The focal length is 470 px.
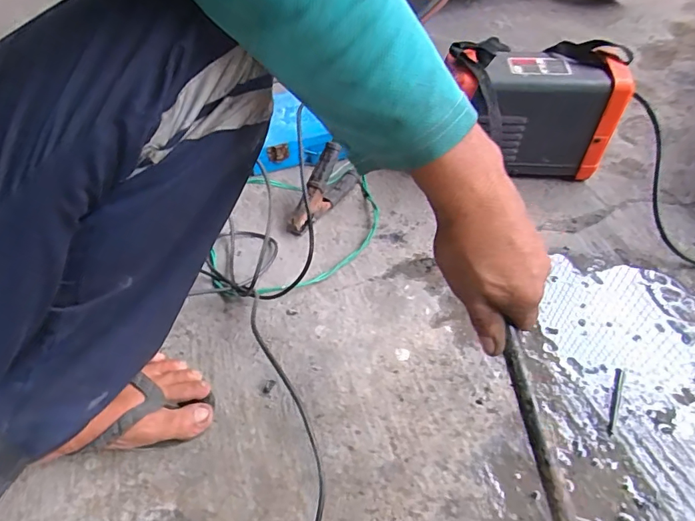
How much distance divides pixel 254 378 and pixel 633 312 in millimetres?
455

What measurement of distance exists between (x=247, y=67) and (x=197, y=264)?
162 millimetres

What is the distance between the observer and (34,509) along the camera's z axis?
43.9cm

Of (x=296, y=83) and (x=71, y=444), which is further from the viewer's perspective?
(x=71, y=444)

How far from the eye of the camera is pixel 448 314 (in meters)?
0.577

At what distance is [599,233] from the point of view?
2.188 feet

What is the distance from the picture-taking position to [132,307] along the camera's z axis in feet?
1.233

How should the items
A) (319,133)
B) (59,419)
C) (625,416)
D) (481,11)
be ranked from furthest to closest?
(481,11), (319,133), (625,416), (59,419)

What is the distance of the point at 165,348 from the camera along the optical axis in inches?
21.60

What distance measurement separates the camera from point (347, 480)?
0.453 m

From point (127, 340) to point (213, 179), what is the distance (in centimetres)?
15.7

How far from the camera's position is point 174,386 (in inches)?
19.20

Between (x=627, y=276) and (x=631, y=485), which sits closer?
(x=631, y=485)

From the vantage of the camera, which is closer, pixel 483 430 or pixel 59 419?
pixel 59 419

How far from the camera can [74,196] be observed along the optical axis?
0.973ft

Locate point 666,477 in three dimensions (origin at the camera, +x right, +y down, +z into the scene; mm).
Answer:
(305, 208, 448)

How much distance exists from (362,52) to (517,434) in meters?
0.401

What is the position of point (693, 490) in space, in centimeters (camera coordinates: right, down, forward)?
(32.7, 21.7, 44.3)

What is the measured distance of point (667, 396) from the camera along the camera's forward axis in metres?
0.503

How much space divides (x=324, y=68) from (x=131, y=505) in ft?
1.397

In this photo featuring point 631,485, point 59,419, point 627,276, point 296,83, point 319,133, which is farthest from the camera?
point 319,133

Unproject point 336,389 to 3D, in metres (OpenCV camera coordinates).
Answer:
(-0.012, 0.142, 0.514)

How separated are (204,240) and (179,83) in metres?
0.130
